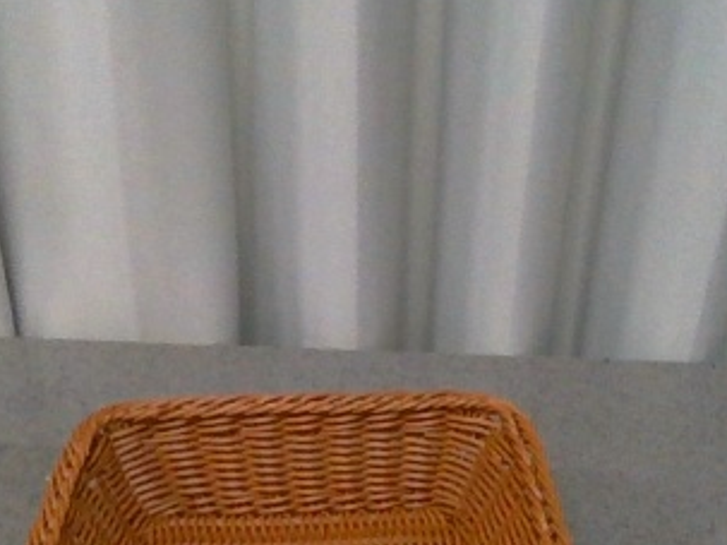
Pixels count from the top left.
- What's the depth of the point at <447, 320> in this frame?
- approx. 744 millimeters
- From where this photo was taken, how far away is the point at <157, 490>?
- approx. 517 millimeters
- Determine the distance from the point at <238, 502> to the point at <447, 320>.
- approx. 275 millimeters
- Estimate how far from the lens the point at <356, 224> is.
- approx. 684 millimeters
- If you measured from the camera, would the point at <701, 493> or the point at <411, 94> be closer?
- the point at <701, 493>
- Of the point at <442, 92> and the point at <238, 502>, which one is farther from the camera?
- the point at <442, 92>
- Give me the direct distance from the point at <411, 94> to the point at <701, 493>.
- approx. 324 millimeters
